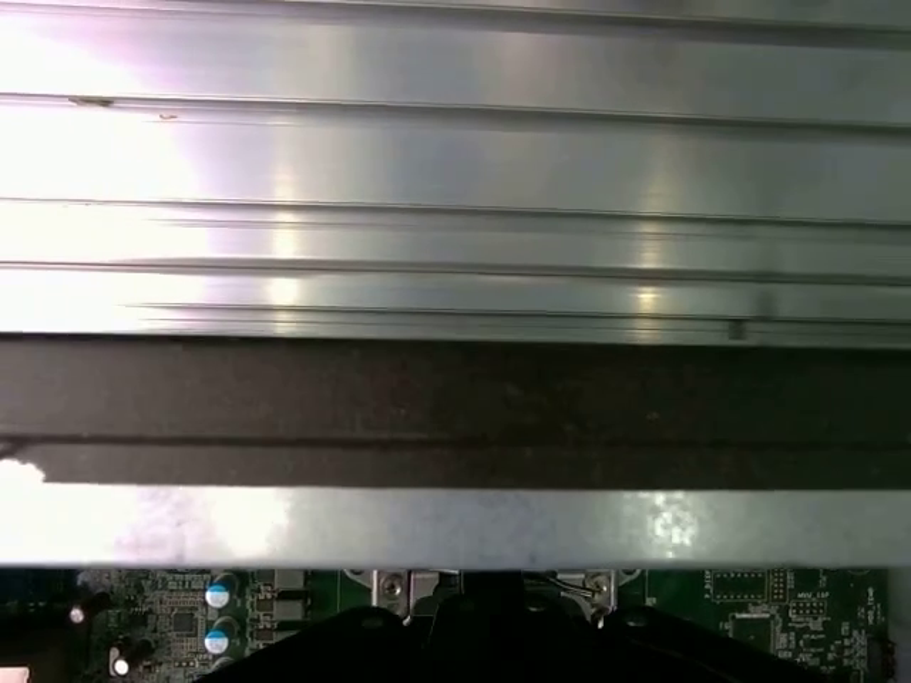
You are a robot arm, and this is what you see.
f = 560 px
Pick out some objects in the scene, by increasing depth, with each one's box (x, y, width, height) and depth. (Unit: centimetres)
green circuit board: [0, 568, 892, 115], 20.0 cm
silver metal rail: [0, 0, 911, 347], 22.4 cm

